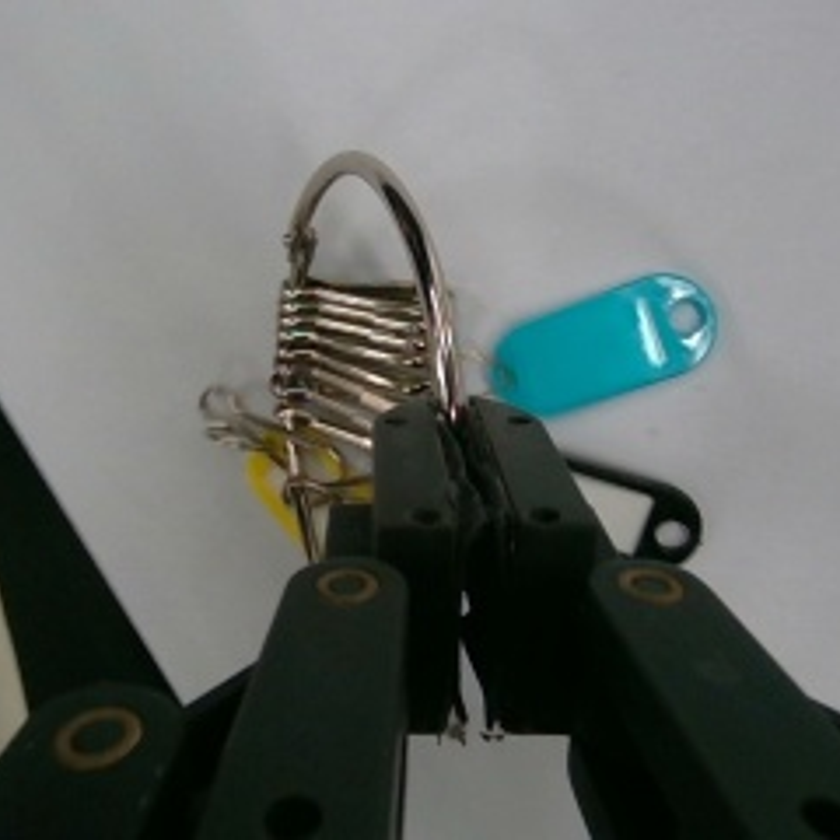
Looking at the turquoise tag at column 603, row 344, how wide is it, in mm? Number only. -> 21
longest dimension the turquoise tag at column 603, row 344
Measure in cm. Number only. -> 4.7
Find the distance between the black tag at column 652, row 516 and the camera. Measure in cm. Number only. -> 16.7
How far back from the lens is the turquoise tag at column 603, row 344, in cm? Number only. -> 15.7
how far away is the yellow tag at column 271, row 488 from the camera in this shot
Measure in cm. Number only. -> 18.7
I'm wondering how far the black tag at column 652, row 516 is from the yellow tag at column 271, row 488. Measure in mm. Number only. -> 89
